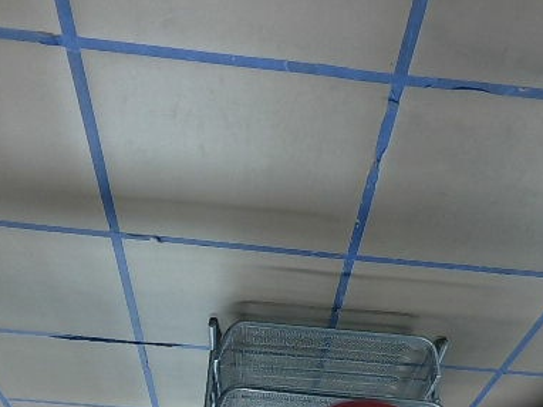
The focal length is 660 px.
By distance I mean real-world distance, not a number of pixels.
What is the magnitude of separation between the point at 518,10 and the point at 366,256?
0.307 meters

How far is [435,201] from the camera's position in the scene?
0.593 metres

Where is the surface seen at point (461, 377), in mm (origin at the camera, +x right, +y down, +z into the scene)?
(258, 237, 876)

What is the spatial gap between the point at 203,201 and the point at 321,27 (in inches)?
8.79

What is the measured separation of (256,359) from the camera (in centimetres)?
78.4

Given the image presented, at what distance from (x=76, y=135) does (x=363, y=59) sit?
25.0 cm

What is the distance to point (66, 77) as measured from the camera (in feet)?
1.687

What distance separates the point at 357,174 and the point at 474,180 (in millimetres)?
102

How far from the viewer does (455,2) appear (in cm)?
43.2

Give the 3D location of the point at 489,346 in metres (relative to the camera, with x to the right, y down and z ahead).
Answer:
(0.272, 0.178, 0.802)

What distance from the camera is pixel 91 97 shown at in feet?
1.732

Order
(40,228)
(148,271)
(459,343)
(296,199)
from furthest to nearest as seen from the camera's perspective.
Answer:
(459,343)
(148,271)
(40,228)
(296,199)

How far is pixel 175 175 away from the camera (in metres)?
0.594

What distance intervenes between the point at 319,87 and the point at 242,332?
0.370 meters

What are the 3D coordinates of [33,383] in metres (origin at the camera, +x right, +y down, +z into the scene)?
(-0.354, 0.268, 0.996)

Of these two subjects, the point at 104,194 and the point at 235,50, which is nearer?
the point at 235,50

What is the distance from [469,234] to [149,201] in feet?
1.006

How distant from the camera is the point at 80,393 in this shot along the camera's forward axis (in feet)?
3.329

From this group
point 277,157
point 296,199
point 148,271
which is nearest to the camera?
point 277,157

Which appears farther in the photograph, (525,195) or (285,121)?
(525,195)

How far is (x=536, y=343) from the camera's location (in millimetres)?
787

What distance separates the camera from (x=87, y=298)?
0.780m

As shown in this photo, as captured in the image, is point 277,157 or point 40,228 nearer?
point 277,157
